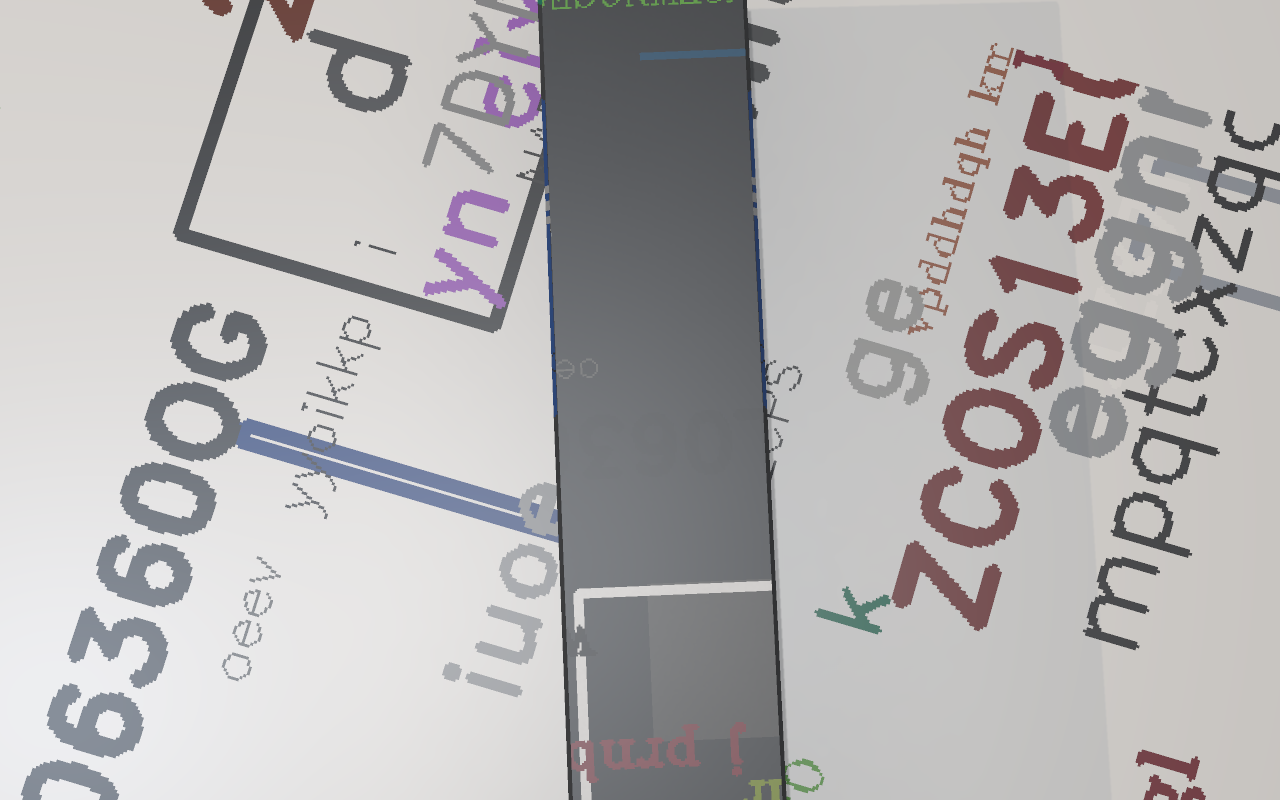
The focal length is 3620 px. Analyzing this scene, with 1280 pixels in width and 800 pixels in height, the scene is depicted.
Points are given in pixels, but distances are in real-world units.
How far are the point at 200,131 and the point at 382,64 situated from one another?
0.126 ft

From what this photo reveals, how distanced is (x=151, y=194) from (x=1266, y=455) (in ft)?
0.74

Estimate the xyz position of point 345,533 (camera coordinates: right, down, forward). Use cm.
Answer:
(-5.7, 2.6, 70.3)

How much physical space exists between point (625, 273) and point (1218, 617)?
136mm

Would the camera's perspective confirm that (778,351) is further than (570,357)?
Yes

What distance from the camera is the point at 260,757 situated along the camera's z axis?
2.281ft

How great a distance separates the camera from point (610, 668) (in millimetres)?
655

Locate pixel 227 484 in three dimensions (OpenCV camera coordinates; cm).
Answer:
(-8.0, 1.6, 70.5)

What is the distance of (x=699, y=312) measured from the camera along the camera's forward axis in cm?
66.7

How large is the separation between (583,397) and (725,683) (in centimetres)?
5.9

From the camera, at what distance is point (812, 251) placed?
2.342ft

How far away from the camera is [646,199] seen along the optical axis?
0.67 metres

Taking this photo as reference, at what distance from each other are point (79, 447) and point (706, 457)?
0.424ft

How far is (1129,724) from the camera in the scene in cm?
69.7

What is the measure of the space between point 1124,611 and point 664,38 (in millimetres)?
143

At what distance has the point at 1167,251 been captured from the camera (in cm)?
71.4

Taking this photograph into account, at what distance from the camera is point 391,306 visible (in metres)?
0.71

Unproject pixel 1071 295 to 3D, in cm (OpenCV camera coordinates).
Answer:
(8.5, -2.1, 71.2)

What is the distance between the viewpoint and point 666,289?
0.67 metres
